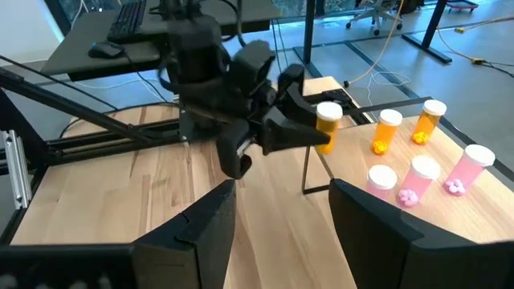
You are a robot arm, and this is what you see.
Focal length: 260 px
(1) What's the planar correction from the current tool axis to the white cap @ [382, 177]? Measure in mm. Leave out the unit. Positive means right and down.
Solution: [110, 67]
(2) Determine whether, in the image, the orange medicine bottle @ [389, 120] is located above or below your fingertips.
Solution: above
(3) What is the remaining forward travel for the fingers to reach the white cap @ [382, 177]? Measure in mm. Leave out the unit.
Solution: 136
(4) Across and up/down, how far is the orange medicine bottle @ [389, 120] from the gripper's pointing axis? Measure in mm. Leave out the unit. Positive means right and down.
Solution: [151, 31]
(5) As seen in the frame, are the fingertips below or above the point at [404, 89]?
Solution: below
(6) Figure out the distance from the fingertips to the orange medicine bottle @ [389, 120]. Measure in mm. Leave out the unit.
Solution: 271
